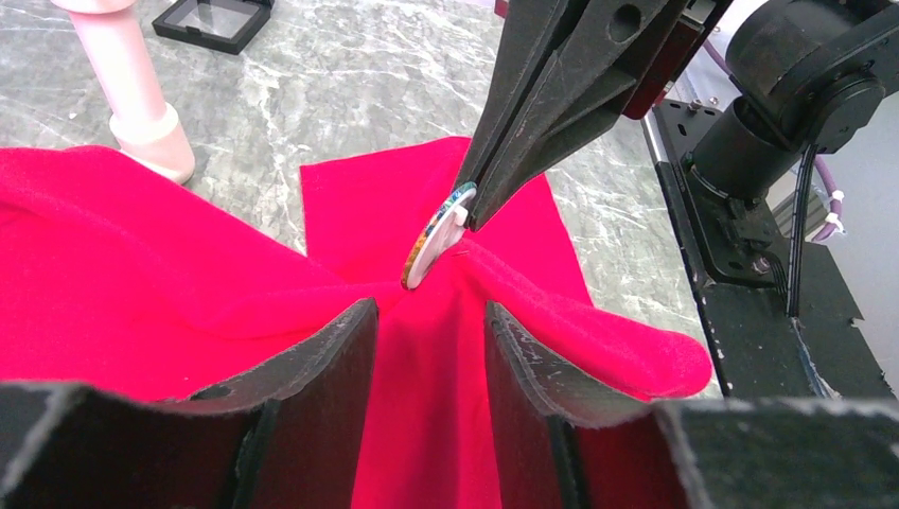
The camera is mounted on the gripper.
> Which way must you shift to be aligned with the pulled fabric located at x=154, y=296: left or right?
left
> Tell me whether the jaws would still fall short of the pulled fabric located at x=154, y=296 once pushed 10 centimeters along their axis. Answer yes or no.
no
